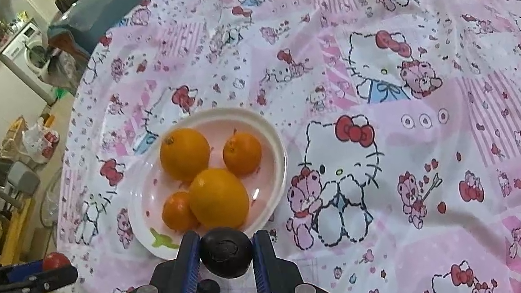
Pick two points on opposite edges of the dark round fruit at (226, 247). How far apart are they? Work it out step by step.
Physical span ≈ 2.3 cm
Opposite edges: (226, 227), (226, 278)
Span in pixels = 278 - 227 = 51 px
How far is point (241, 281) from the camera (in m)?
0.242
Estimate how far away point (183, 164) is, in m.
0.311
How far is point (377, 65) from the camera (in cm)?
28.7
